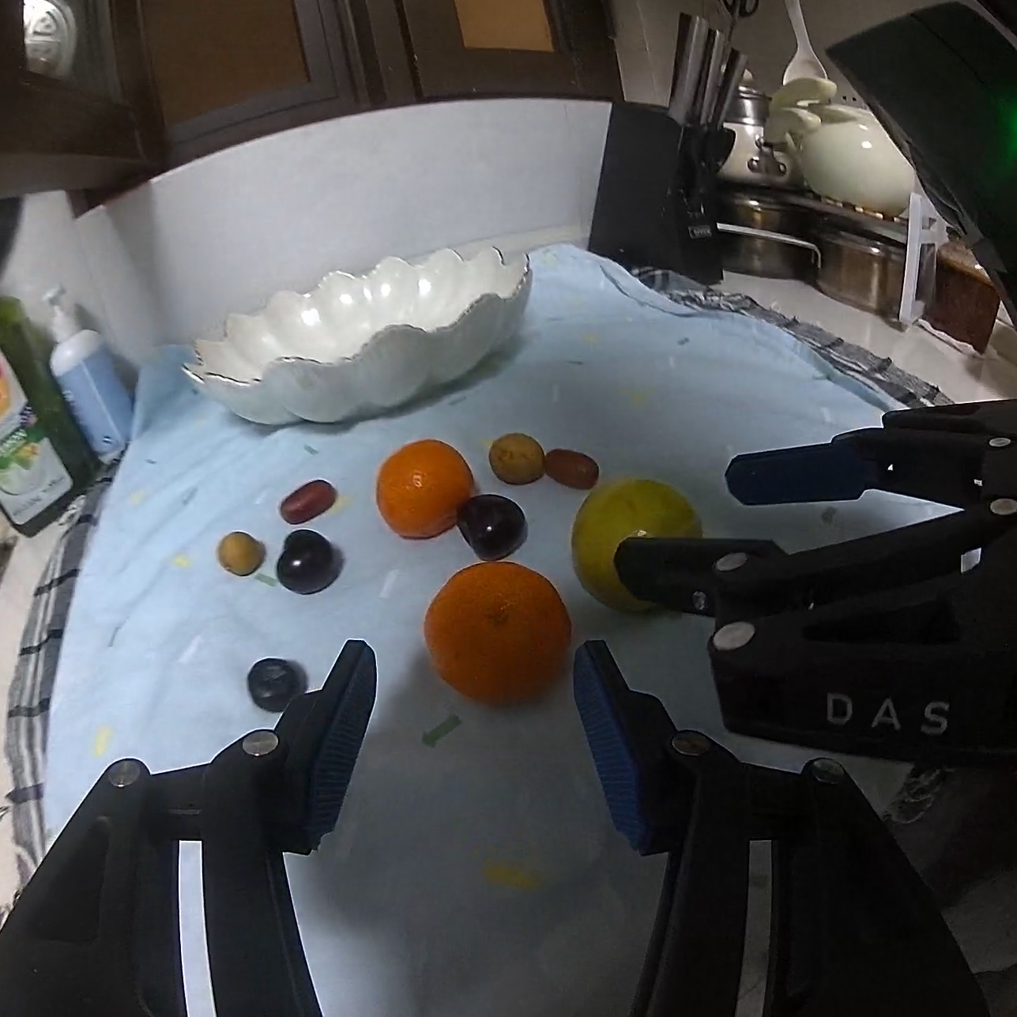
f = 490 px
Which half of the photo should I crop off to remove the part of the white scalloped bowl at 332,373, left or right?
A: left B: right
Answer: A
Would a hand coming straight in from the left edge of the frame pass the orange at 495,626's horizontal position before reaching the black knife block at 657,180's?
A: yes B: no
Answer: A
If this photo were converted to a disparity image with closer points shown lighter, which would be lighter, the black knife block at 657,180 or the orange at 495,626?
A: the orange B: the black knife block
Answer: A
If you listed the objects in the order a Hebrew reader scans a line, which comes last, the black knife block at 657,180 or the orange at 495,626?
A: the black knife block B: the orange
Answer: B
